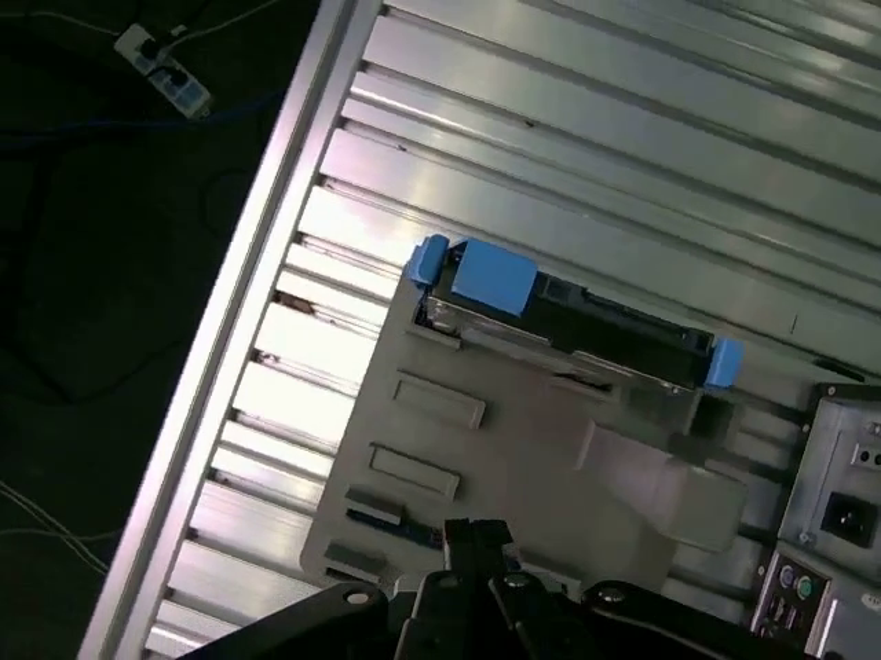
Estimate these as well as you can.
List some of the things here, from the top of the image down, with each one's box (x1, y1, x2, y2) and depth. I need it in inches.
- white power strip: [114, 23, 212, 118], 45.5 in
- black and blue bracket: [405, 235, 743, 389], 7.5 in

